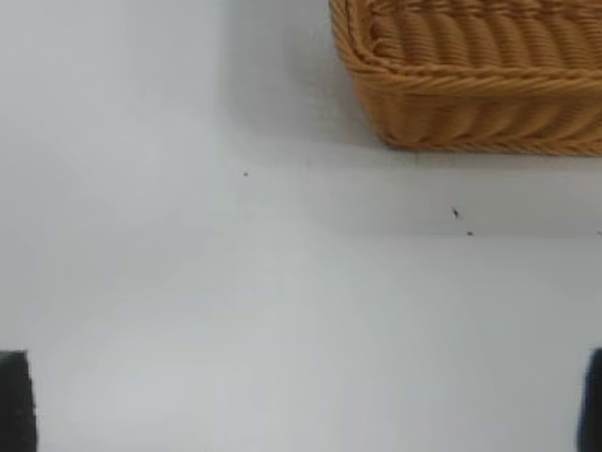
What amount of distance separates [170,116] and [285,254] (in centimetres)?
11.5

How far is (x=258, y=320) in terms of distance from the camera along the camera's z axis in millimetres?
364

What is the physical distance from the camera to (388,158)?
43.0 centimetres

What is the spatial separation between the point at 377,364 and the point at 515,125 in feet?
0.48

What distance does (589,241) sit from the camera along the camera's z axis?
40.0 cm

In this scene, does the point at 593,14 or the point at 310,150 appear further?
the point at 593,14

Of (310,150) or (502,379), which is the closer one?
(502,379)

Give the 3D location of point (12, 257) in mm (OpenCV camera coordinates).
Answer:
(-140, 15, 381)

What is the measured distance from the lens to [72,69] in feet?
1.52

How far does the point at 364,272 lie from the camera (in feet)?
1.25

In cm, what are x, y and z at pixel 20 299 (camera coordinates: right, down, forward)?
(-13.1, 3.4, 36.6)

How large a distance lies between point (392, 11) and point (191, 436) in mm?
297

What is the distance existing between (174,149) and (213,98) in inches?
1.82

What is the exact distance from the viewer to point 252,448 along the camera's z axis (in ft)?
1.07

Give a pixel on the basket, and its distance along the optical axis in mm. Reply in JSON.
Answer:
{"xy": [548, 104], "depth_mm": 374}

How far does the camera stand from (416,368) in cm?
35.1

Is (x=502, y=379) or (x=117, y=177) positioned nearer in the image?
(x=502, y=379)

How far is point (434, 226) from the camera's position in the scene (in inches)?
15.81
